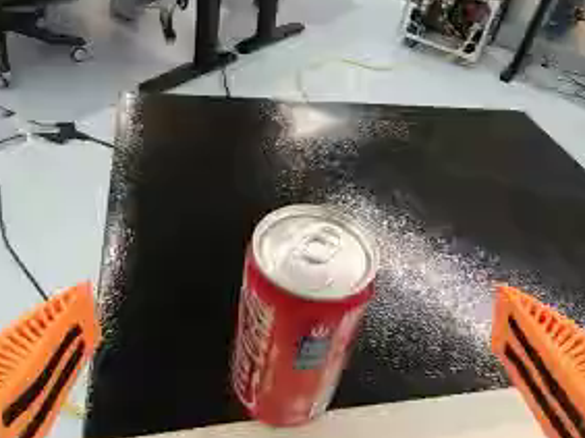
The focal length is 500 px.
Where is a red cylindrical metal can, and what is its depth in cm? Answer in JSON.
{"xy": [289, 347], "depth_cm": 21.4}
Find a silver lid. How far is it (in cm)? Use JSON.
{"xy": [314, 250], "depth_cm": 21.3}
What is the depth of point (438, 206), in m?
0.436
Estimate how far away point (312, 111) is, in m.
0.532
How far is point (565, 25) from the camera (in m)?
3.164
